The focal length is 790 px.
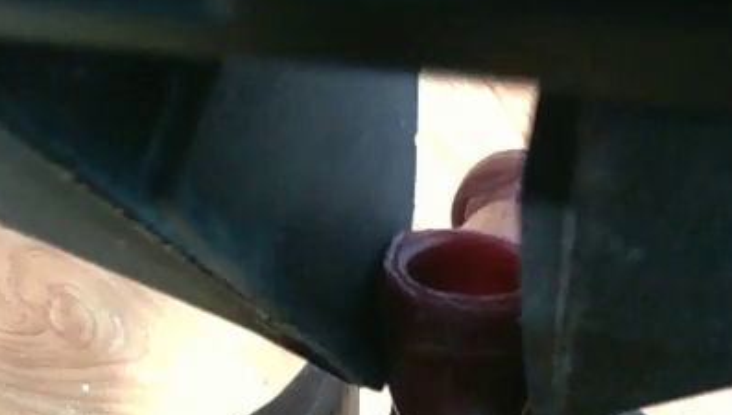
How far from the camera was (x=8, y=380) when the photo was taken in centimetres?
21.3

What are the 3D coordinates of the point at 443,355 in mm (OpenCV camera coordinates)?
(9, 17, 88)

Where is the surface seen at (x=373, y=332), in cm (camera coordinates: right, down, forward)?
(0.1, 1.5, 9.3)

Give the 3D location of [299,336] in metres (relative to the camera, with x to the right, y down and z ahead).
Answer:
(-0.006, 0.012, 0.076)

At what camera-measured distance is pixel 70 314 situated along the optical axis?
0.23 meters

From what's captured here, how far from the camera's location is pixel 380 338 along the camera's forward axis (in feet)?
0.31

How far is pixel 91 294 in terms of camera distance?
0.750 feet

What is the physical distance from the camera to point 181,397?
239 mm

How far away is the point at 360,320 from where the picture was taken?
89 mm

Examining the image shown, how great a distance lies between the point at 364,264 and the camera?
8.7cm

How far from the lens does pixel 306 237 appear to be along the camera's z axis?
7.2 cm

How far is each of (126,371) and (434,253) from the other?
159mm

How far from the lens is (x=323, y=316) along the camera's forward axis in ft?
0.26
